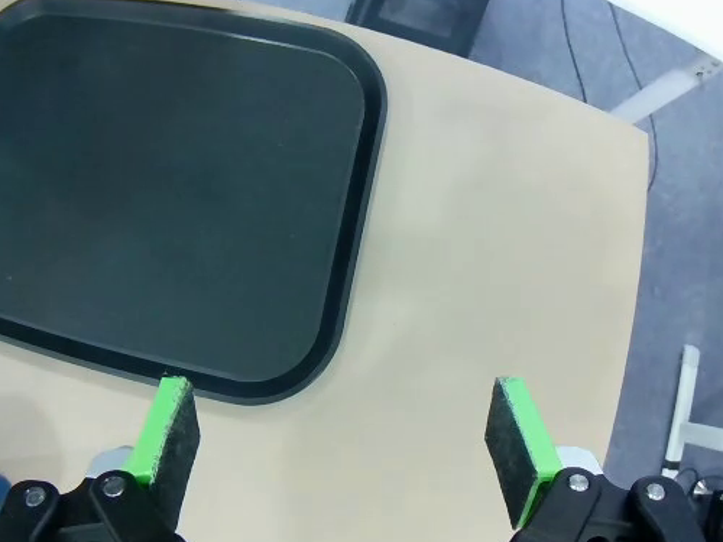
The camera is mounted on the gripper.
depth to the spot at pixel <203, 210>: 33.9 cm.
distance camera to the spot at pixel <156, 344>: 32.5 cm.
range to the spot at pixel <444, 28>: 118.4 cm.
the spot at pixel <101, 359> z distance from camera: 31.3 cm.
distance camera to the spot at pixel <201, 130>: 34.5 cm.
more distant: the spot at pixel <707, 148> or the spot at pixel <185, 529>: The spot at pixel <707, 148>.
